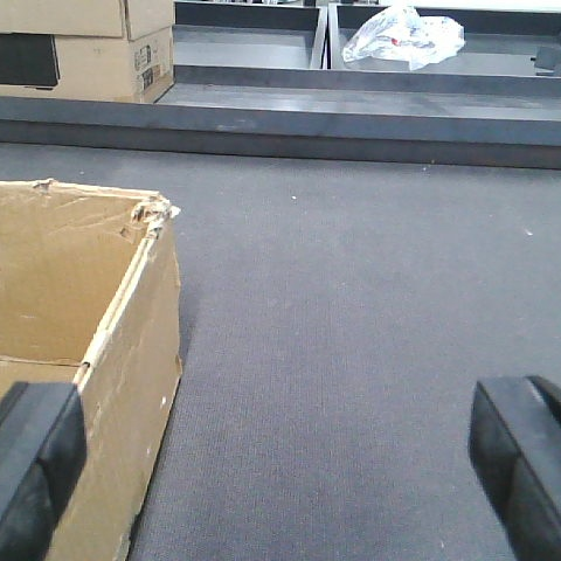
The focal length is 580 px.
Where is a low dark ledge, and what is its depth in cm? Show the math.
Location: (366, 122)
Endpoints: (270, 157), (272, 112)
Span in the image = √((272 - 270)² + (157 - 112)²) = 45 px
True span ≈ 7.2 cm
Depth = focal length · true span / span in the image = 580 · 7.2 / 45 = 92.8 cm
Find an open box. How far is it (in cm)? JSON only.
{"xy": [15, 281], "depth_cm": 43.8}
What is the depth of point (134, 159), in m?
0.895
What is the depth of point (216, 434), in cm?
48.0
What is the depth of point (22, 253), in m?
0.420
